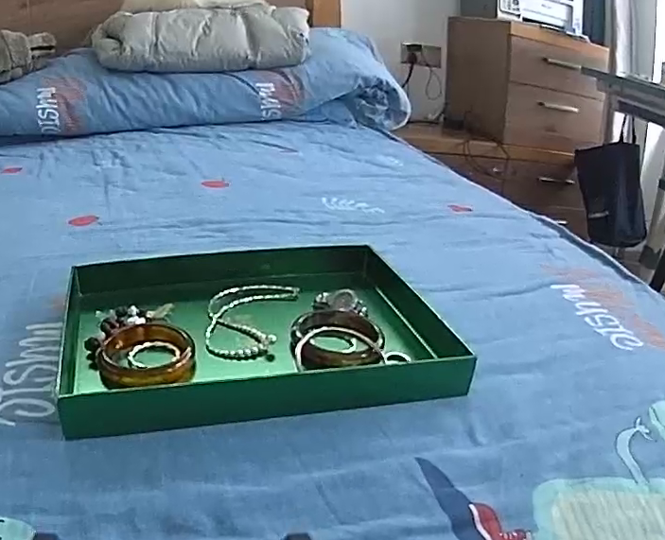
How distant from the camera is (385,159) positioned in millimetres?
1238

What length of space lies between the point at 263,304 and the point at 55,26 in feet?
5.069

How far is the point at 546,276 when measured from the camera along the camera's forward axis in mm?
685

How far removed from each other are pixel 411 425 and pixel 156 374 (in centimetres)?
18.4

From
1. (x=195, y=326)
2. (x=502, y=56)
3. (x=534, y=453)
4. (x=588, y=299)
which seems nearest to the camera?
(x=534, y=453)

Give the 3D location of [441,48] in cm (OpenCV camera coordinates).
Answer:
(45.6, -85.6, 211.9)

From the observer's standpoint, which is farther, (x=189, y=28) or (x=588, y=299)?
(x=189, y=28)

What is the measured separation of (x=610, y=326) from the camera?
1.912 feet

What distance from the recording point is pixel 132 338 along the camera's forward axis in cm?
44.7

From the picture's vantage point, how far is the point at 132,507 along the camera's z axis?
0.297 meters

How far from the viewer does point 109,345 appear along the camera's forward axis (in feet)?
1.388

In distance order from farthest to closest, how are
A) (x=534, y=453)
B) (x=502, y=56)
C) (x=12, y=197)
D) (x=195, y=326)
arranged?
(x=502, y=56)
(x=12, y=197)
(x=195, y=326)
(x=534, y=453)

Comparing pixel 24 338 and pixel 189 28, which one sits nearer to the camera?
pixel 24 338

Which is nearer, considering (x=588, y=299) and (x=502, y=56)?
(x=588, y=299)

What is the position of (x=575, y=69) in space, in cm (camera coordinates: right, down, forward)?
(90.1, -73.9, 187.9)

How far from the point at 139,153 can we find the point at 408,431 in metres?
0.912

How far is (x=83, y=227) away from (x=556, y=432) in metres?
0.598

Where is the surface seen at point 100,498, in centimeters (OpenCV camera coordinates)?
(-13.3, 13.2, 29.9)

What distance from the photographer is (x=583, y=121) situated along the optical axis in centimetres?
197.9

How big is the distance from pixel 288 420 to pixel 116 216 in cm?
48.3

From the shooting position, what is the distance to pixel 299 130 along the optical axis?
1424 millimetres

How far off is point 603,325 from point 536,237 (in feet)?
0.921

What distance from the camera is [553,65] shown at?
1850 mm
